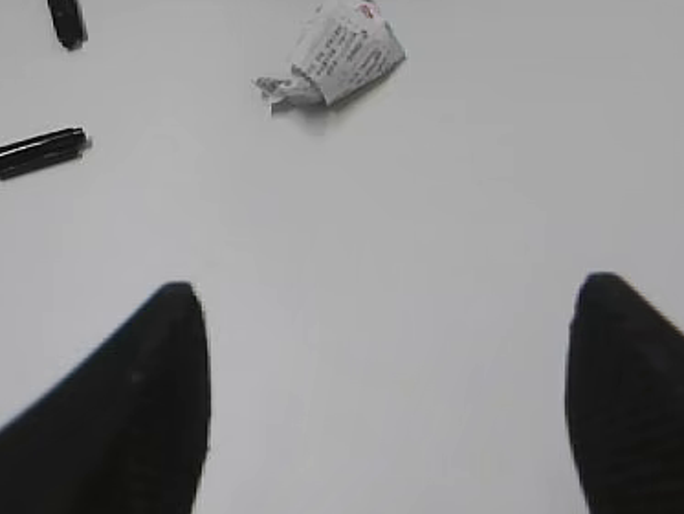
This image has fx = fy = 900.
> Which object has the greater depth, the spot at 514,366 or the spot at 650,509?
The spot at 514,366.
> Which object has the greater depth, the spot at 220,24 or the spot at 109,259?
The spot at 220,24.
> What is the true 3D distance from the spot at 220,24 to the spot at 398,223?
16.0 cm.
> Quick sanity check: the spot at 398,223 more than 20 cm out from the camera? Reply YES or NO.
YES.
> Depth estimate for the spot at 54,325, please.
38.7 cm.
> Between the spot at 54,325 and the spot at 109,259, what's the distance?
3.5 cm.
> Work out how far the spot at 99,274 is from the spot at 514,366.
18.0 cm.
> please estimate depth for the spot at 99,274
39.8 cm.
